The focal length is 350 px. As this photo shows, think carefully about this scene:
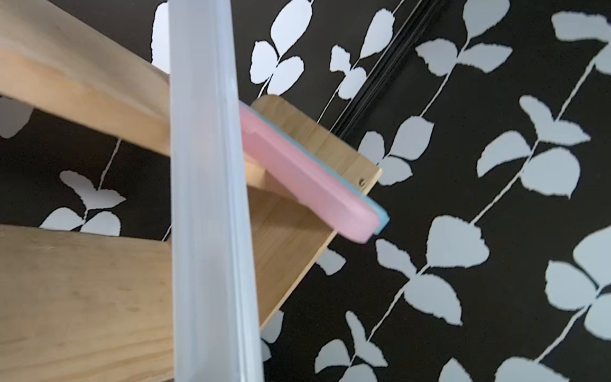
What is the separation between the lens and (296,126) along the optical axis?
1.508ft

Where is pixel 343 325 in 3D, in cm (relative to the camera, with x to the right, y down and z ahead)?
(7.6, 27.8, 80.9)

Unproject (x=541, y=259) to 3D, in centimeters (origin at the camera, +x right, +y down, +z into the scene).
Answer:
(38.3, 10.9, 69.0)

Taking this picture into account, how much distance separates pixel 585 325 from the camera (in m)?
0.648

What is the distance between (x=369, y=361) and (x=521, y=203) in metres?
0.397

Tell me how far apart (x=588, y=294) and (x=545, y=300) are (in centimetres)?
5.4

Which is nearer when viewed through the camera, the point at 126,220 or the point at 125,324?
the point at 125,324

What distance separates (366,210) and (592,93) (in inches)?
25.51

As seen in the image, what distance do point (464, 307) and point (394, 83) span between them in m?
0.463

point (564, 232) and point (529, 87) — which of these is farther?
point (529, 87)

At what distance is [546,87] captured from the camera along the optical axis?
741 millimetres

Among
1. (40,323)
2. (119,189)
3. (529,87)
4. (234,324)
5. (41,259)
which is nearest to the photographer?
(234,324)

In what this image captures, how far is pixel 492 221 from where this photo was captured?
733mm

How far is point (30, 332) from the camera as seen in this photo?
250 mm

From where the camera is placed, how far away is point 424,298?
0.753 meters

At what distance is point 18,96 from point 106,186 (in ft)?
1.519

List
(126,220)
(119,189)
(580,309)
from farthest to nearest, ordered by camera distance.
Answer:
1. (580,309)
2. (126,220)
3. (119,189)

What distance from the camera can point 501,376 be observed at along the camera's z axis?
677mm

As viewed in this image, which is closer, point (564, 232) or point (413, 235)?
point (564, 232)

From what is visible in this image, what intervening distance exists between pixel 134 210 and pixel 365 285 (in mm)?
507

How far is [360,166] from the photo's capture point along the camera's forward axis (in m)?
0.415

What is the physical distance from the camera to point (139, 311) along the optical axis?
1.182ft

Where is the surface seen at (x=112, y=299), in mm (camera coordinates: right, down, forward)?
(-208, 109, 345)
